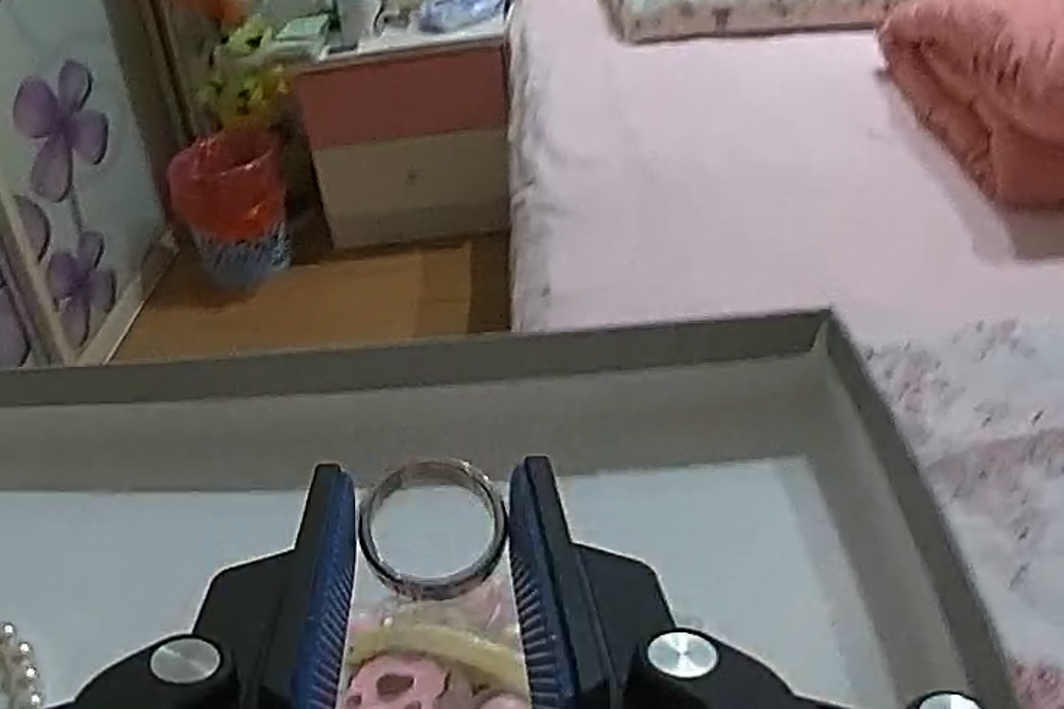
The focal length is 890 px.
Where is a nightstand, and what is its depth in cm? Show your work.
Location: (406, 119)
Edge pixels: (394, 29), (418, 240)
Size in pixels = sqrt((418 - 394)**2 + (240 - 29)**2) = 212 px
Physical size ~ 46.4 cm
Distance = focal length * physical size / size in pixels = 890 * 46.4 / 212 = 194.8 cm
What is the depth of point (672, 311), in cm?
86.2
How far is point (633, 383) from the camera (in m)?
0.250
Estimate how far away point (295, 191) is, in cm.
207.2
